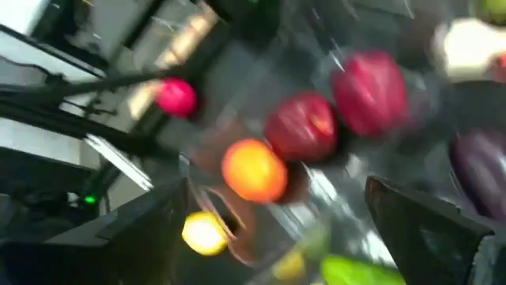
| end effector tip to the orange at pixel (254, 169) distance | 18.5 centimeters |
| the red apple at pixel (301, 126) left/right of gripper | right |
| end effector approach distance the red apple at pixel (301, 126) | 16.1 centimeters |
| lateral correction for the purple eggplant | right |
| TCP to the purple eggplant along tool axis | 9.3 centimeters |
